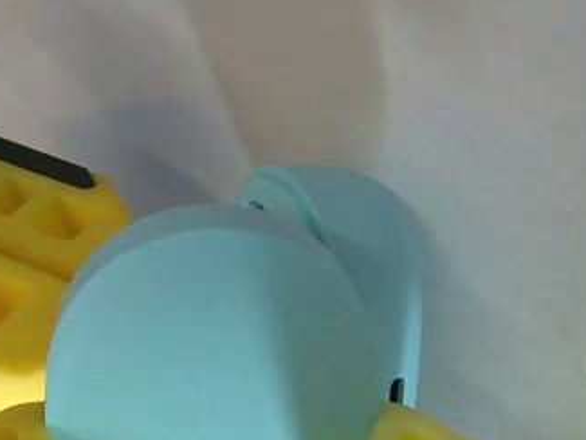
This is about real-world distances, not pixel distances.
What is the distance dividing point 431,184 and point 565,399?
3.4 cm

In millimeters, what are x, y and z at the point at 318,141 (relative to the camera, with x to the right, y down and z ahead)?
(4, -14, 126)

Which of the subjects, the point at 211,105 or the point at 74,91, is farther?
the point at 74,91

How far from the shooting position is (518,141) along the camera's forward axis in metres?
0.093

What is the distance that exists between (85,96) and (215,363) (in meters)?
0.164

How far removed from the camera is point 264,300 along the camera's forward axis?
0.254 feet

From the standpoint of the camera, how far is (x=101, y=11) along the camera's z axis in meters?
0.190

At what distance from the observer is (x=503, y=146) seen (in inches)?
3.73

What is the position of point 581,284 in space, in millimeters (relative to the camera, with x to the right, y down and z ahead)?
(35, 8, 91)

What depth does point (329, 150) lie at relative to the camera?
0.124 meters

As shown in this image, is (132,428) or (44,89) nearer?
(132,428)

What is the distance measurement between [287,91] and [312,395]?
66 millimetres

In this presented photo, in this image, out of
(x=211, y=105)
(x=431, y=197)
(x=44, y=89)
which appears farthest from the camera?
(x=44, y=89)

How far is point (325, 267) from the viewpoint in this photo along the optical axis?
0.080 meters

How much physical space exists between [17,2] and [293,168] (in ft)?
0.617

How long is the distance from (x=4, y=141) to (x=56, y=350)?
0.247 ft

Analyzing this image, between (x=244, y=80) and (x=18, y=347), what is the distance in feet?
0.228

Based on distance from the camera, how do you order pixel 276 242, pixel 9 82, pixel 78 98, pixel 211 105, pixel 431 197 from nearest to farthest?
pixel 276 242
pixel 431 197
pixel 211 105
pixel 78 98
pixel 9 82

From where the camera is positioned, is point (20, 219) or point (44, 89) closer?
point (20, 219)

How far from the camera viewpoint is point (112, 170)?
0.711 feet

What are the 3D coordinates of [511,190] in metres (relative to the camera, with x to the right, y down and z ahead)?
(0.028, -0.004, 0.095)

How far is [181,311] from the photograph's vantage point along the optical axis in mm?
76

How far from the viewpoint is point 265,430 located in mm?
79
